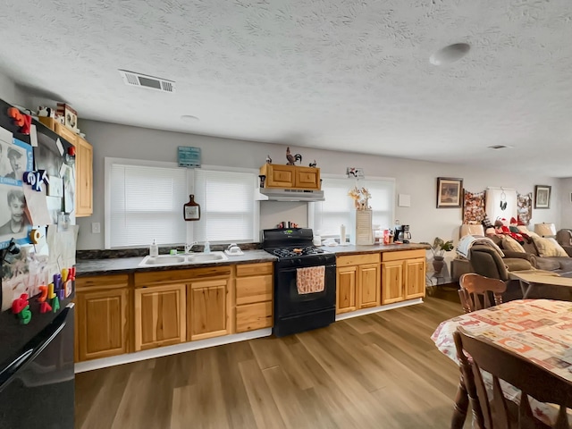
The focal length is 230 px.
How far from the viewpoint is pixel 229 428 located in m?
1.52

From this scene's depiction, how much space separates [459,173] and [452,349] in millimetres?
4654

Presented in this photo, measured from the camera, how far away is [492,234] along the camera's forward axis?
4.56 m

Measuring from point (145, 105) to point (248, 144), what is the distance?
51.2 inches

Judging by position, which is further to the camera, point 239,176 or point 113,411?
point 239,176

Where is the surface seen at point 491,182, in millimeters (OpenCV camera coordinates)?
(4428, -685, 5031)

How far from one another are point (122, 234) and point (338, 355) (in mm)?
2655

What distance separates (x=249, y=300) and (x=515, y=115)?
3.24 metres

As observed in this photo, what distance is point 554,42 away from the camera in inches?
49.4

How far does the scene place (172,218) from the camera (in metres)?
2.85

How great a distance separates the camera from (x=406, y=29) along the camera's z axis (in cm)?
118

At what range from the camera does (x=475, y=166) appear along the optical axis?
15.7ft

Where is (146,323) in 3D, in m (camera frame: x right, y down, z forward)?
(-1.31, 1.02, 2.18)

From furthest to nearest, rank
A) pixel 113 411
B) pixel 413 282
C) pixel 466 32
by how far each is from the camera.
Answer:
pixel 413 282 > pixel 113 411 > pixel 466 32

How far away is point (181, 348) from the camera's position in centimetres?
235

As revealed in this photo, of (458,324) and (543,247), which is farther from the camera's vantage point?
(543,247)

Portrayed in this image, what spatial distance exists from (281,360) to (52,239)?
200 cm

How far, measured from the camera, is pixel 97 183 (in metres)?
2.54

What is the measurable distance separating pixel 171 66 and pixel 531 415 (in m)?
2.38

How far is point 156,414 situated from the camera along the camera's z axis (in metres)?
1.62

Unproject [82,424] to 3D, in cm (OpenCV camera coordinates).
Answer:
(-134, 139, 154)

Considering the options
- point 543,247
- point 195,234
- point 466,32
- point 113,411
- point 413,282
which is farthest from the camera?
point 543,247
